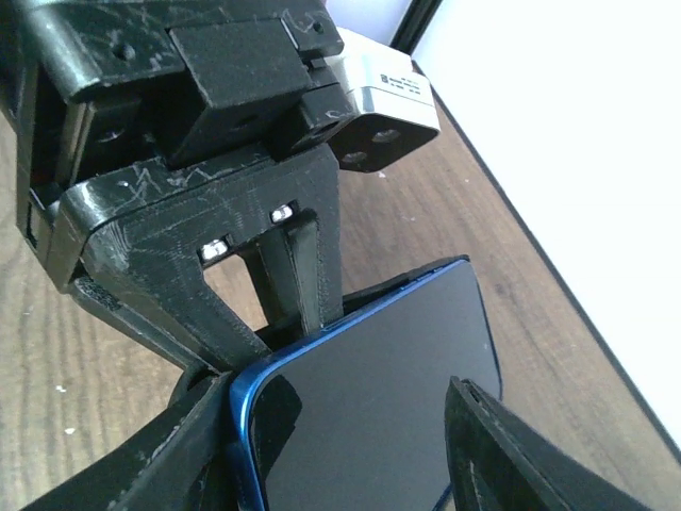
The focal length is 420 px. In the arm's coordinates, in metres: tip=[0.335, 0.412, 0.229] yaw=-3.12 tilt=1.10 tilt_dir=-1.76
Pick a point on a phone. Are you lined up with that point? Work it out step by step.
Phone: pixel (338, 414)
Where the gripper would land, going straight down: (332, 413)
Offset right in the picture: about 0.003 m
Offset up in the picture: about 0.001 m
Picture right, in the arm's axes = (cos(yaw), sin(yaw)) = (cos(-3.12), sin(-3.12)) = (-1.000, -0.022)
Picture up, in the arm's axes = (-sin(yaw), cos(yaw)) = (0.022, -1.000)
Move = offset right * picture right + offset up * picture up = 0.003 * (-1.000, -0.022) + 0.001 * (0.022, -1.000) = (-0.003, -0.001) m
Goal = tip + move = (0.335, 0.412) + (-0.003, -0.001) = (0.332, 0.411) m
Distance to move = sqrt((-0.003)^2 + (-0.001)^2) = 0.003 m
Lined up (within 0.02 m)? 0.003 < 0.02, so yes
